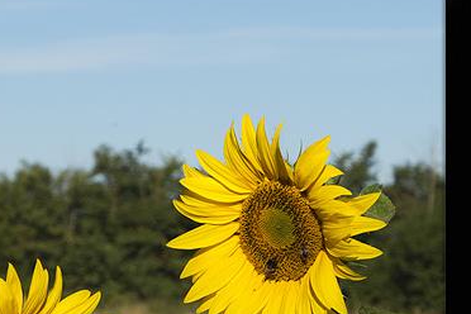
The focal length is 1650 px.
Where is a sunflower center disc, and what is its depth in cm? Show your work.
Location: (279, 232)
Endpoints: (266, 181), (291, 280)
Apparent size = √((291 − 266)² + (280 − 181)²) = 102 px
Physical size ≈ 8.5 cm
Depth = focal length × physical size ÷ apparent size = 1650 × 8.5 ÷ 102 = 137.5 cm
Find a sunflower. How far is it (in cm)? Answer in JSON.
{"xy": [271, 239], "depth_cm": 138.2}
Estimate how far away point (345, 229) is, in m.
1.343
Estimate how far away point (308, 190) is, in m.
1.358
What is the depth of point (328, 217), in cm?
135.2
